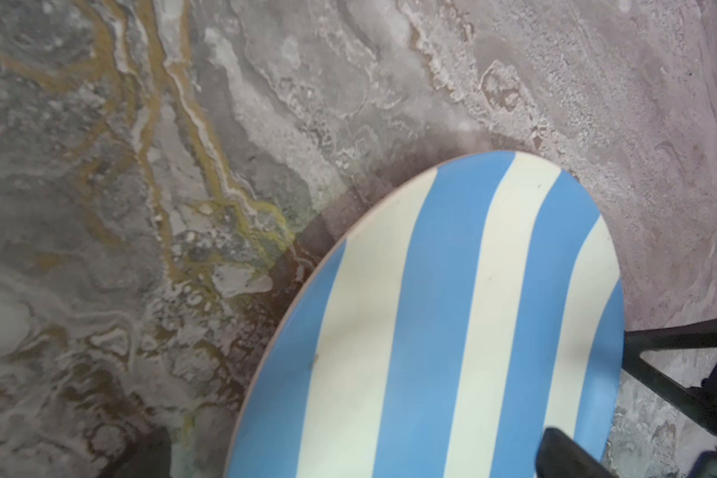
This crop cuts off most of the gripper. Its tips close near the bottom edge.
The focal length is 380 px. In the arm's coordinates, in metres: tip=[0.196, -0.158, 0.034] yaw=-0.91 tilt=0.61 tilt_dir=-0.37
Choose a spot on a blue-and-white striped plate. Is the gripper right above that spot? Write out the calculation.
Blue-and-white striped plate: at (449, 341)
Where the gripper would land: (311, 405)
Error right in the image ~ 0.057 m
Error up in the image ~ 0.005 m
Image right, in the arm's axes = (cos(yaw), sin(yaw)) = (cos(-0.91), sin(-0.91)) = (0.614, -0.790)
Image up, in the arm's axes = (-sin(yaw), cos(yaw)) = (0.790, 0.614)
Move = error right * image right + error up * image up = 0.057 * (0.614, -0.790) + 0.005 * (0.790, 0.614) = (0.039, -0.042) m
New position = tip + move = (0.196, -0.158) + (0.039, -0.042) = (0.235, -0.200) m
Length of the move = sqrt(0.039**2 + (-0.042)**2) = 0.057 m
Lined up (within 0.02 m)? 0.057 >= 0.02, so no
